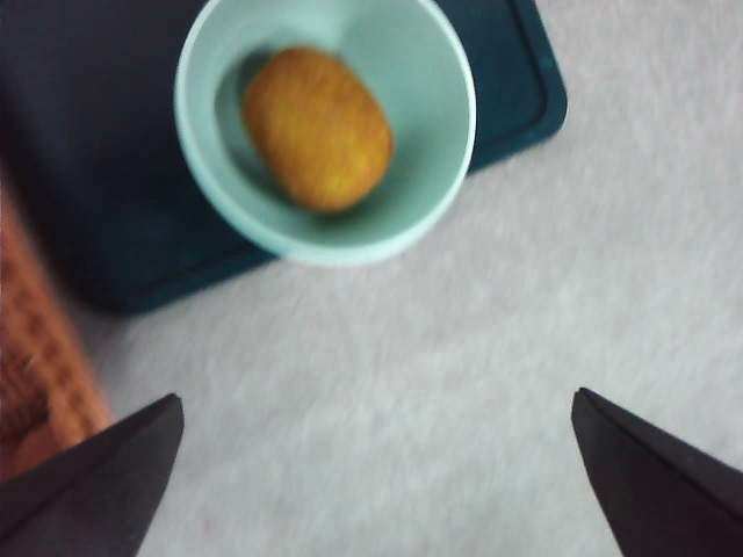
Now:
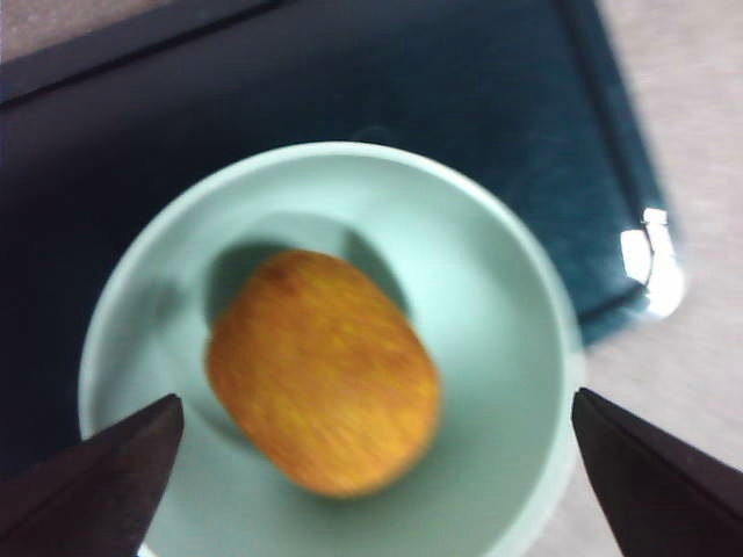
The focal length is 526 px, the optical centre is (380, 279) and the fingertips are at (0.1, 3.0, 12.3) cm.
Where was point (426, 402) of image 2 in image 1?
[383, 142]
